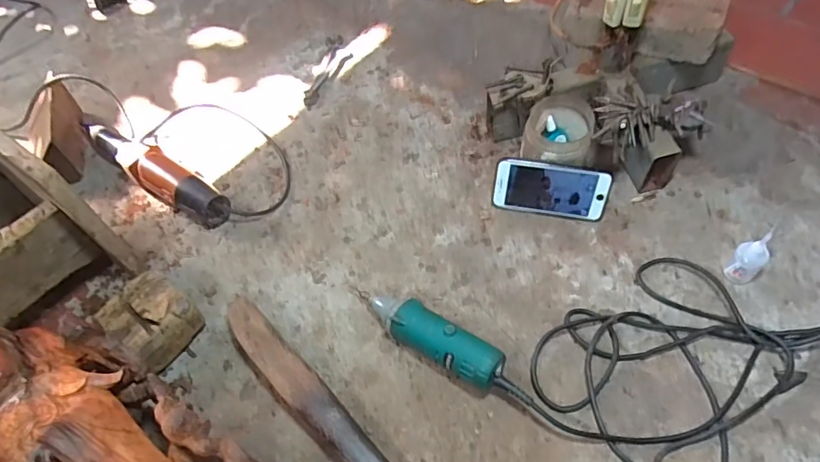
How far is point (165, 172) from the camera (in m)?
0.816
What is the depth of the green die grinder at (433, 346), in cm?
62.9
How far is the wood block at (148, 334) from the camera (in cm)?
67.0
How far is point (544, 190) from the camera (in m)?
0.732
